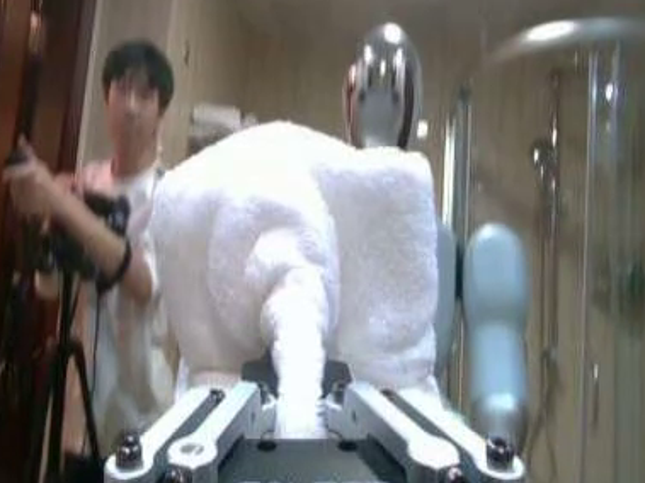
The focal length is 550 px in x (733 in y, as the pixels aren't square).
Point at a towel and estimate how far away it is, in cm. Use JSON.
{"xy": [296, 237], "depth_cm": 18.9}
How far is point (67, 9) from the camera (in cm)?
188.6
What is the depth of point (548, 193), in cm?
220.8
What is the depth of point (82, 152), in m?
1.874
